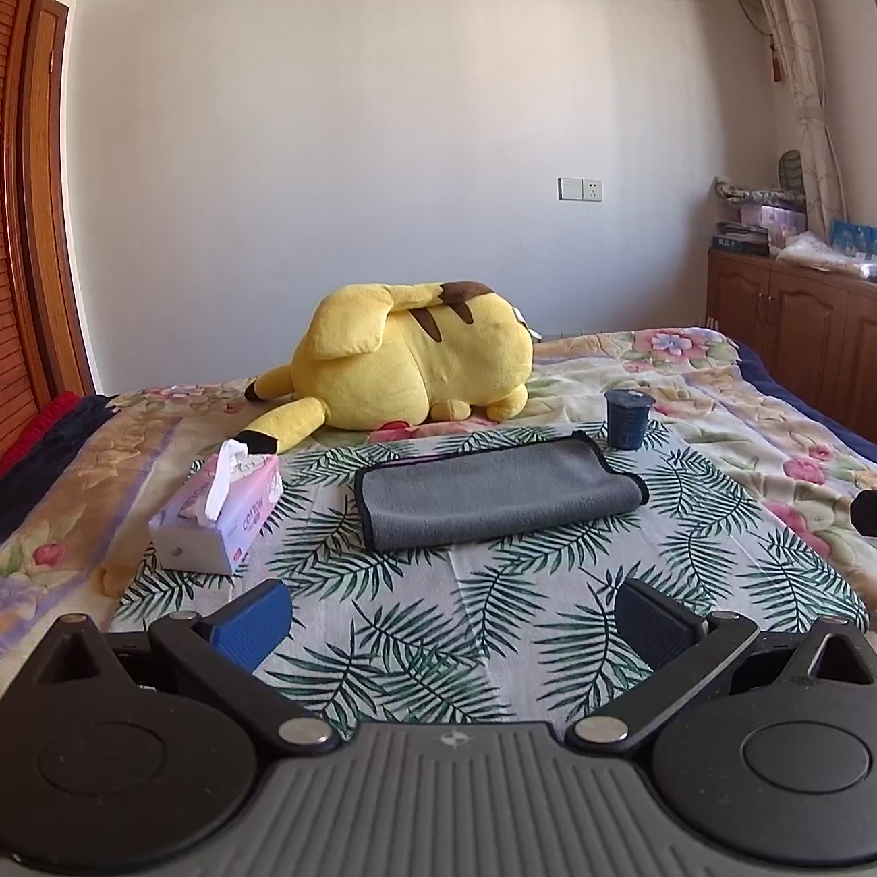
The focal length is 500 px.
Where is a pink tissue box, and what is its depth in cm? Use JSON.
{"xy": [225, 520], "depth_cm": 41.9}
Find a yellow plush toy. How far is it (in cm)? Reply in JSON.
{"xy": [412, 358], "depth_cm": 74.5}
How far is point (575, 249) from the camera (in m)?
1.690
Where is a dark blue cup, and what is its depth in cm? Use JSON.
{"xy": [628, 419], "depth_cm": 61.5}
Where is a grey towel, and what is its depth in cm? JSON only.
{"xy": [493, 496], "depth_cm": 52.7}
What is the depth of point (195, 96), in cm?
119.6
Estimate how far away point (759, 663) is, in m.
0.081
